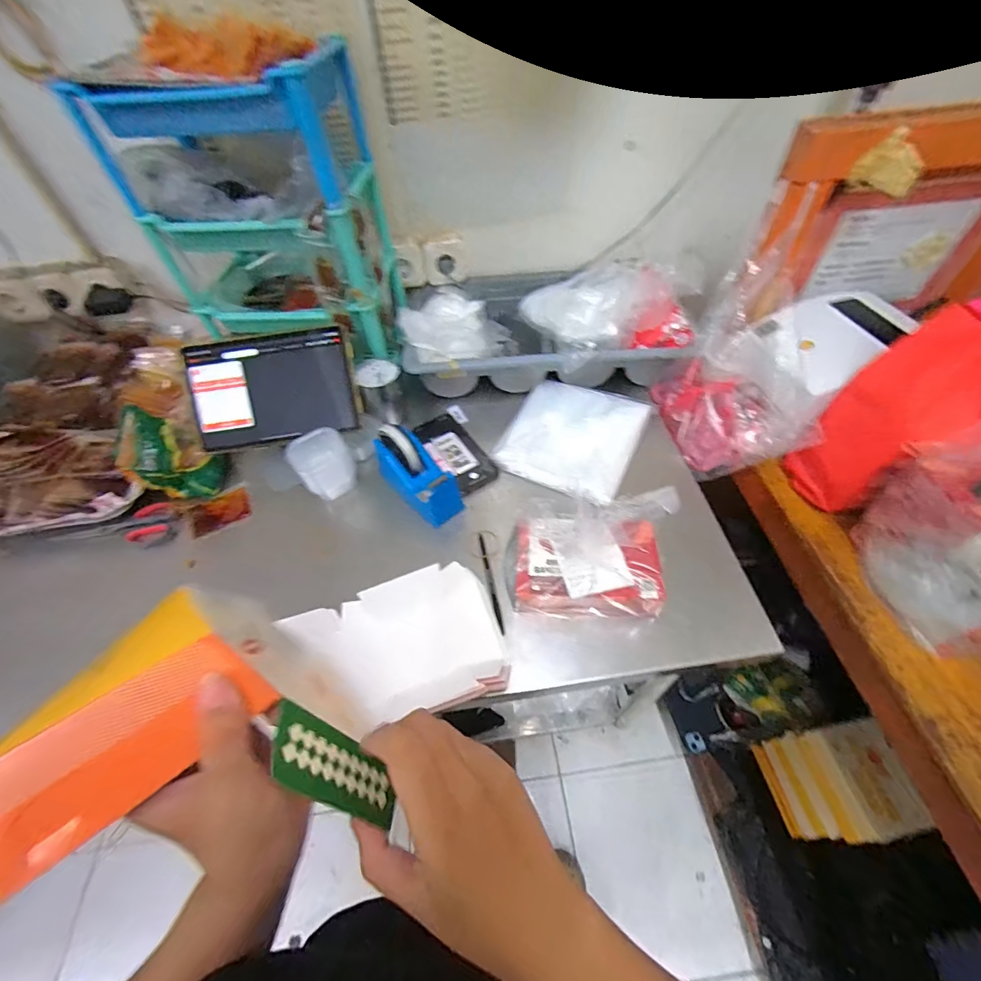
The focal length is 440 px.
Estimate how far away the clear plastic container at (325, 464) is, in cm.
68.5
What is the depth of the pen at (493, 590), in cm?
59.7
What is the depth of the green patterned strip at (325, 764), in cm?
24.2
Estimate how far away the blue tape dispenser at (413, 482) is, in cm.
65.9
